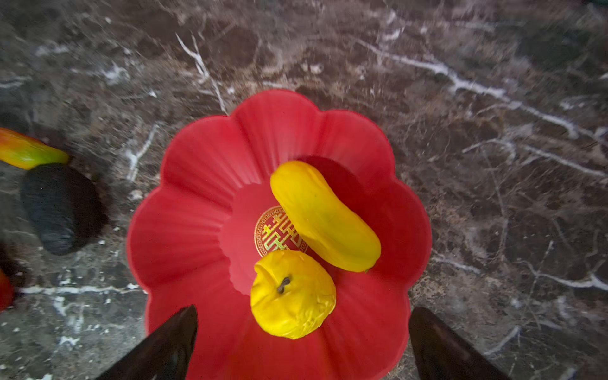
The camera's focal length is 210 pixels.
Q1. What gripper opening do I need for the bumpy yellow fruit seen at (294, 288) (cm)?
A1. The real width of the bumpy yellow fruit seen at (294, 288) is roughly 6.7 cm.

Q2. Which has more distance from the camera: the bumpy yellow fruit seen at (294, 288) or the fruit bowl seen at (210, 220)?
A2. Comparing how far the fruit bowl seen at (210, 220) and the bumpy yellow fruit seen at (294, 288) are from the camera, the farther is the fruit bowl.

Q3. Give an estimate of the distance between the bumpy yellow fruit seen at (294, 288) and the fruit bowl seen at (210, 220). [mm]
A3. The distance separating the bumpy yellow fruit seen at (294, 288) and the fruit bowl seen at (210, 220) is roughly 120 mm.

